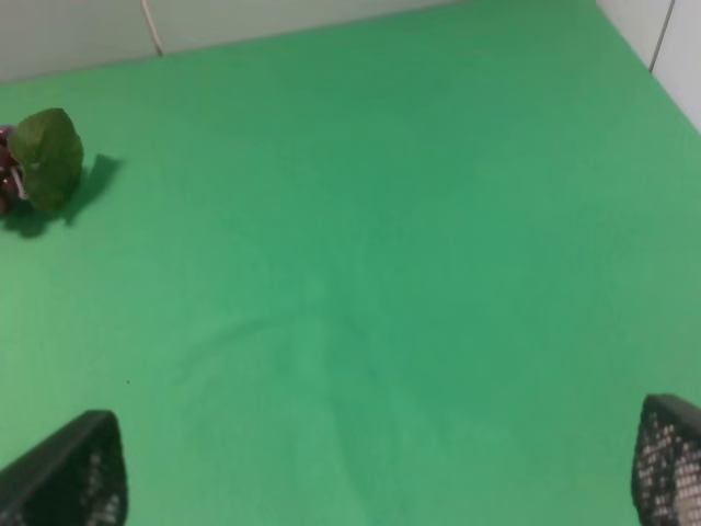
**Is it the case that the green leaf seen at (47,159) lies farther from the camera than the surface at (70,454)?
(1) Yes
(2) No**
(1) Yes

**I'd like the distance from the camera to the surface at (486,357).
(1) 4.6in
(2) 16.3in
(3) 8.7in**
(2) 16.3in

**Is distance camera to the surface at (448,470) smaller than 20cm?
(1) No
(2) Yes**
(1) No

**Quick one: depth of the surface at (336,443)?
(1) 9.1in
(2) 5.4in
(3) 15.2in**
(3) 15.2in

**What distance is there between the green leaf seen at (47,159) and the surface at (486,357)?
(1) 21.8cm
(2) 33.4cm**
(2) 33.4cm

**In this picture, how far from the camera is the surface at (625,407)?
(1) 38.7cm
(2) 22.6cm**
(1) 38.7cm

